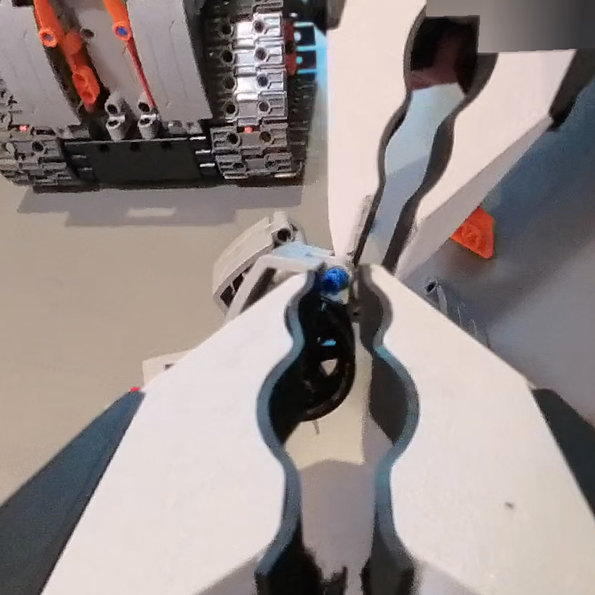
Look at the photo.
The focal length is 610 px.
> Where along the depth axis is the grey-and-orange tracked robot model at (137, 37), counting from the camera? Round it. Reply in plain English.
The z-distance from the camera to the grey-and-orange tracked robot model at (137, 37) is 27 cm.
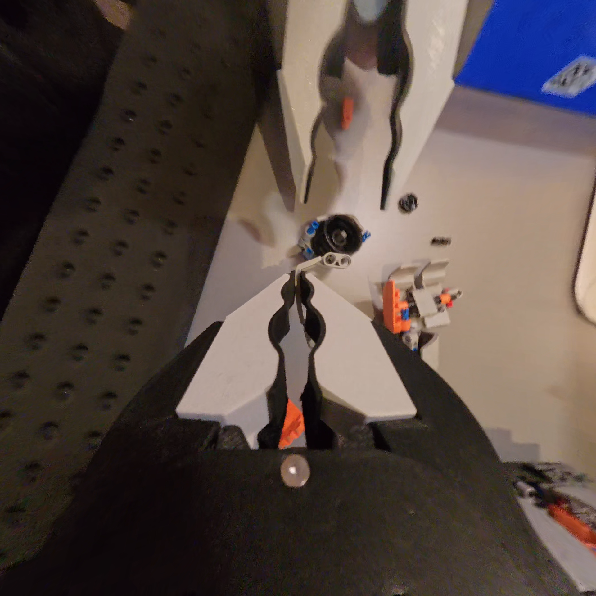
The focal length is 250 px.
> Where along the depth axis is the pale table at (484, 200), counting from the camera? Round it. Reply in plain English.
The z-distance from the camera to the pale table at (484, 200) is 24 cm.
